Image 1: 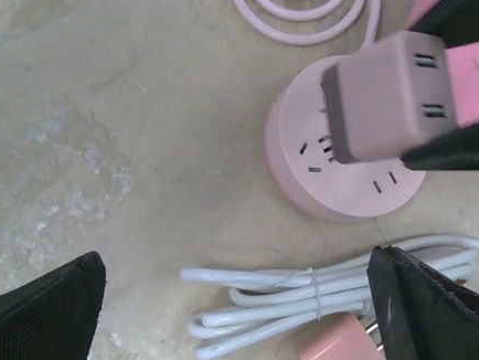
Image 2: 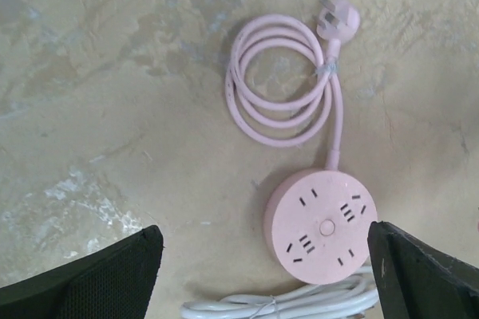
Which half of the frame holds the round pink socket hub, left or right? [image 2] Right.
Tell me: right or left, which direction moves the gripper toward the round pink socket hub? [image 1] Right.
